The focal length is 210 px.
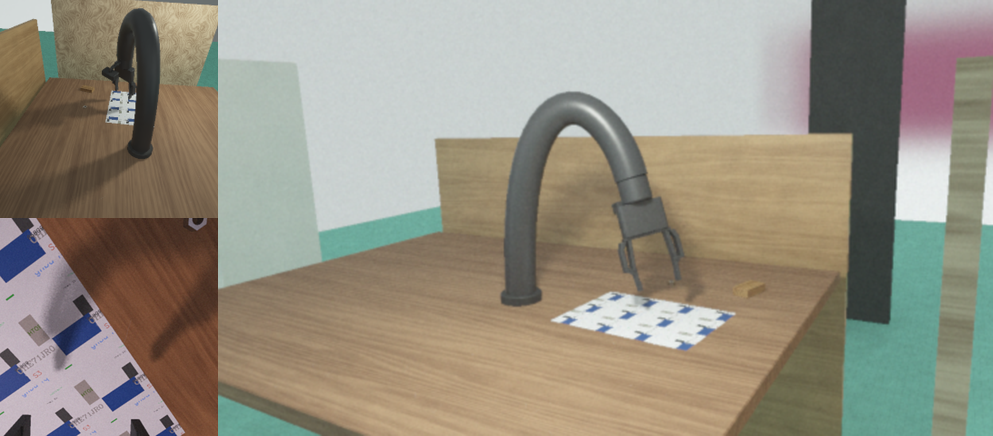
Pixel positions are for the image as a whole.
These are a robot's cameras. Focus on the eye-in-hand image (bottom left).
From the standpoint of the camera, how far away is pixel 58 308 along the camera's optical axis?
184mm

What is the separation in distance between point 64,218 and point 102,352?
12.2 centimetres

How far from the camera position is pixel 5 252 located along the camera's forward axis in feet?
0.531

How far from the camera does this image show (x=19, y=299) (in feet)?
0.573

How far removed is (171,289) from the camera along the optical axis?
202 millimetres

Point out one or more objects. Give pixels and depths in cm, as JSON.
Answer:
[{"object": "nut", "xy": [191, 226], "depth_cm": 18.1}]

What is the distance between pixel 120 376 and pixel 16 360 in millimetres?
105

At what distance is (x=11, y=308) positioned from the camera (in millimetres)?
175

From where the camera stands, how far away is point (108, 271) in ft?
0.606

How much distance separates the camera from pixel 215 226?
0.194 metres

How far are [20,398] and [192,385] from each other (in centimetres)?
18.4

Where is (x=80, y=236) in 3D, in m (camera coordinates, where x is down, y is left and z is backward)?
(-0.075, 0.024, -0.171)

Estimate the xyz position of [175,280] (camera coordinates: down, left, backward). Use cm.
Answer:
(-4.4, -6.1, -20.0)

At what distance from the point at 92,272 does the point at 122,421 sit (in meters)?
0.165

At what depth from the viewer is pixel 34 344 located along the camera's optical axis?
18.9cm
